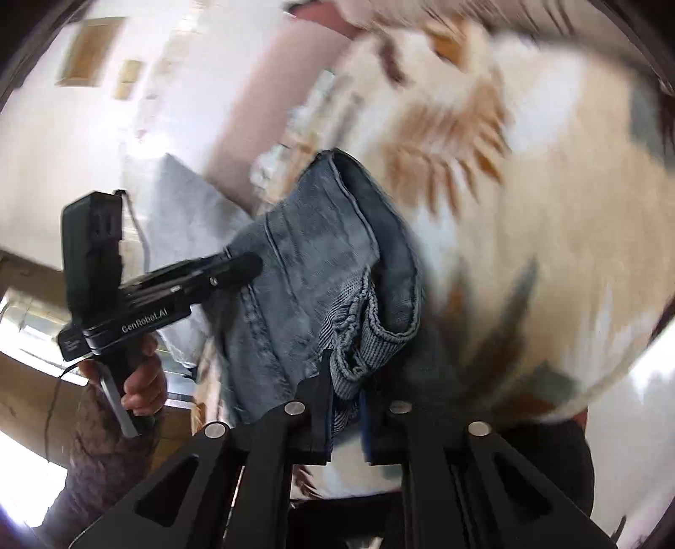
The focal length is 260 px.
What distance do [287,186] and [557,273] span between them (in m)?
0.449

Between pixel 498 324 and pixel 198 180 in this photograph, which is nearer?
pixel 498 324

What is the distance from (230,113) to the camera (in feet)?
1.861

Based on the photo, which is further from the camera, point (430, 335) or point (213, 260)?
point (213, 260)

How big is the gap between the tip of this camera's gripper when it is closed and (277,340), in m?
0.076

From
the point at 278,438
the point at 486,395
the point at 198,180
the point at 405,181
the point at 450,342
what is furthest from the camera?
the point at 198,180

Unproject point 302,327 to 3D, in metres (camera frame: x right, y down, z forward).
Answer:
(-0.027, 0.026, 0.176)

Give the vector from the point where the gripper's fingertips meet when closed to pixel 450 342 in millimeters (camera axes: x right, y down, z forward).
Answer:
(61, -6, 6)

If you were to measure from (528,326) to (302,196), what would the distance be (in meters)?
0.172

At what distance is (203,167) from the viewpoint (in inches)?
26.71

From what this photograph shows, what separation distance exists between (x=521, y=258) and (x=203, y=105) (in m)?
0.940

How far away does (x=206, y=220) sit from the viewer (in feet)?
1.791

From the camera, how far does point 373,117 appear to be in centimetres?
26.2

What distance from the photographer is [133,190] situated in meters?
0.779

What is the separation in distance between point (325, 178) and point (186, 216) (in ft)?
1.800

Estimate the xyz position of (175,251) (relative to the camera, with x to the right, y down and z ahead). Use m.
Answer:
(-0.451, -0.101, 0.598)

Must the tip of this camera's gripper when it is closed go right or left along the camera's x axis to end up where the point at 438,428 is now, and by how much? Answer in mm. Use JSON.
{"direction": "right", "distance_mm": 30}

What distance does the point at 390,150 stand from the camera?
22.0 cm

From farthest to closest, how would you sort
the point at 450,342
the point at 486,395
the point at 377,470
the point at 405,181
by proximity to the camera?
the point at 405,181 → the point at 377,470 → the point at 450,342 → the point at 486,395

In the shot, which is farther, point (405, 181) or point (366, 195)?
point (405, 181)

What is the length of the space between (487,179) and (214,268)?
190 mm

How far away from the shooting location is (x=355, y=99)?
12.69 inches

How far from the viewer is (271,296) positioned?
19.2 cm

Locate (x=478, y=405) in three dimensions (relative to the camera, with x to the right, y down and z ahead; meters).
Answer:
(0.072, 0.061, 0.113)

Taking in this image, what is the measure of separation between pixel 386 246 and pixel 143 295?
0.160 meters

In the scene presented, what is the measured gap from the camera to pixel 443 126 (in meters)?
0.165

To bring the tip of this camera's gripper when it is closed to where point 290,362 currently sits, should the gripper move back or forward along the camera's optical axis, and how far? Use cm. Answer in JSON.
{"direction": "forward", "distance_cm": 4.8}
